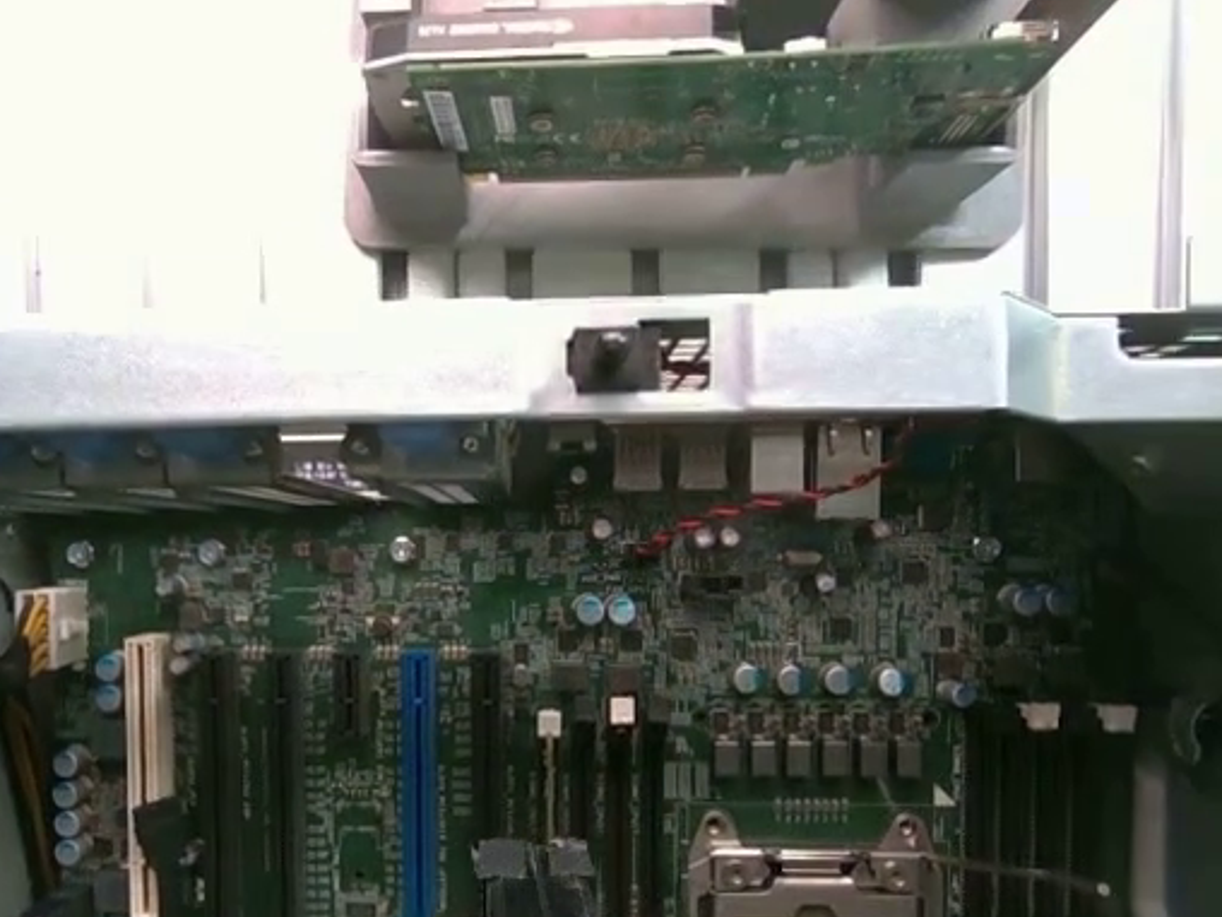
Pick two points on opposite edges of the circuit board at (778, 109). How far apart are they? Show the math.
True size ≈ 14.9 cm
Edge pixels: (428, 124), (1017, 100)
Size in pixels = √((1017 - 428)² + (124 - 100)²) = 589 px
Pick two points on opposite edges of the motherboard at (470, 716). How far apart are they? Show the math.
True size ≈ 31.6 cm
Edge pixels: (61, 700), (1104, 742)
Size in pixels = √((1104 - 61)² + (742 - 700)²) = 1044 px
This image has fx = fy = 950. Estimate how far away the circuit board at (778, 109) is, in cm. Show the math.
Distance from the camera = focal length × true size / size in pixels = 950 × 14.9 / 589 = 24.0 cm
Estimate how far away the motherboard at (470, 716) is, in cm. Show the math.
Distance from the camera = focal length × true size / size in pixels = 950 × 31.6 / 1044 = 28.8 cm
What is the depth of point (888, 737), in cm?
28.0
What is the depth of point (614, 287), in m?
0.297
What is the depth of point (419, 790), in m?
0.285
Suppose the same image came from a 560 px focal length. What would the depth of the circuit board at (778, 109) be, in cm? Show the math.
Distance from the camera = focal length × true size / size in pixels = 560 × 14.9 / 589 = 14.2 cm
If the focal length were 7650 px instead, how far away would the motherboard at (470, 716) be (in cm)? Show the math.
Distance from the camera = focal length × true size / size in pixels = 7650 × 31.6 / 1044 = 231.6 cm
